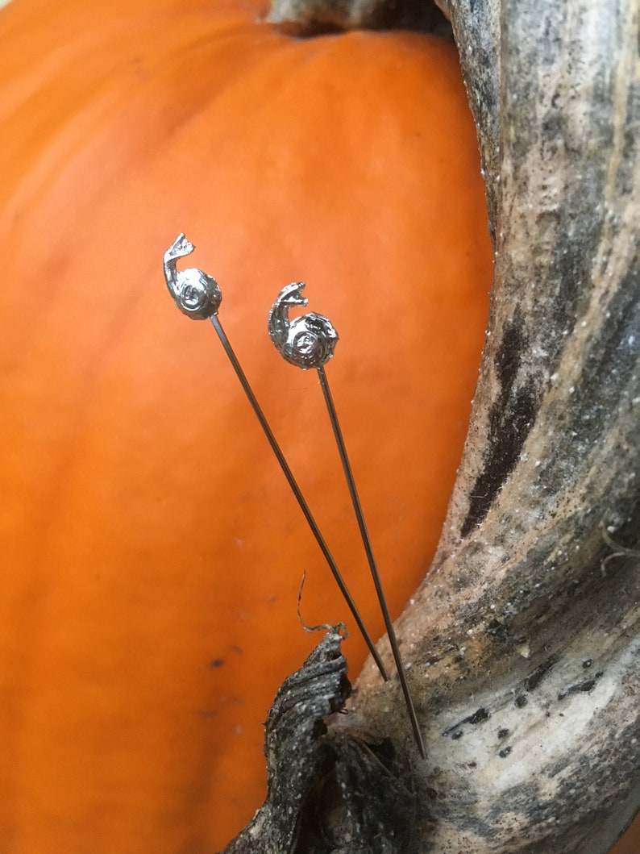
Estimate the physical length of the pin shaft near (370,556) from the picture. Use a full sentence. The object referred to as the pin shaft near (370,556) is roughly 3.8 centimeters long.
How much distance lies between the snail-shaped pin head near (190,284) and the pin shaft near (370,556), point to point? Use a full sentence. The segment joining the snail-shaped pin head near (190,284) and the pin shaft near (370,556) has a length of 3.1 centimeters.
